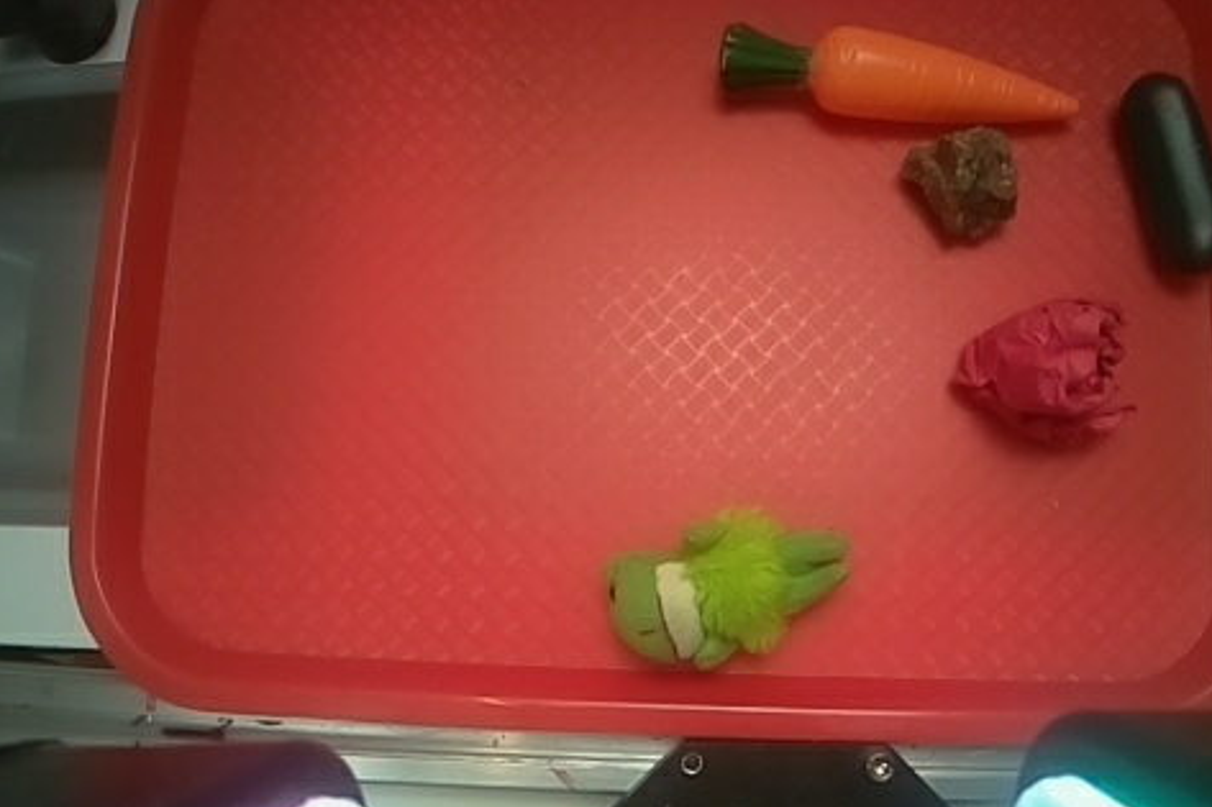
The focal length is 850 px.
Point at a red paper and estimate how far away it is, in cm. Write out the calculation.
Pixel: (1046, 367)
Edge pixels: (951, 386), (1119, 365)
Apparent span = sqrt((1119 - 951)^2 + (386 - 365)^2) = 169 px
Actual span ≈ 5.2 cm
Distance = focal length * actual span / apparent span = 850 * 5.2 / 169 = 26.2 cm
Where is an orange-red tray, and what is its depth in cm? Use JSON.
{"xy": [457, 288], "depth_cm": 30.1}
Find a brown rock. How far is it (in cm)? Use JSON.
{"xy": [962, 185], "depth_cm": 27.4}
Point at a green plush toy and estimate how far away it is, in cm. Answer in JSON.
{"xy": [723, 585], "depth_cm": 25.5}
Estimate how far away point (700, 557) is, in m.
0.261
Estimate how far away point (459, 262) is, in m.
0.302
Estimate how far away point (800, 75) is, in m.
0.291
